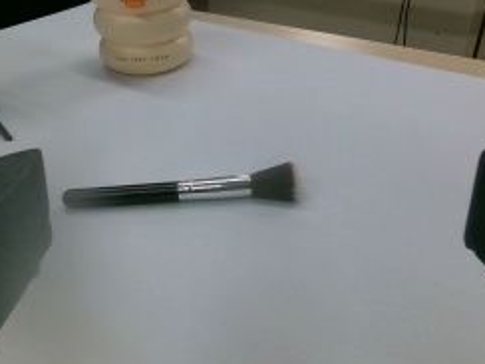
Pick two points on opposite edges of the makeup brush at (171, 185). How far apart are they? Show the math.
Actual span ≈ 14.3 cm
Opposite edges: (68, 189), (294, 182)
Apparent span = sqrt((294 - 68)^2 + (189 - 182)^2) = 226 px
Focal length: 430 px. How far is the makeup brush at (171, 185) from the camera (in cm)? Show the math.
Distance from the camera = focal length * actual span / apparent span = 430 * 14.3 / 226 = 27.2 cm
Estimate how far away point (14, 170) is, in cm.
7.7
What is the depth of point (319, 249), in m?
0.234
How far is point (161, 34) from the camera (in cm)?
42.7
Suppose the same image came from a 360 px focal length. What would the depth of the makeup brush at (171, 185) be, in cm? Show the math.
Distance from the camera = focal length * actual span / apparent span = 360 * 14.3 / 226 = 22.8 cm
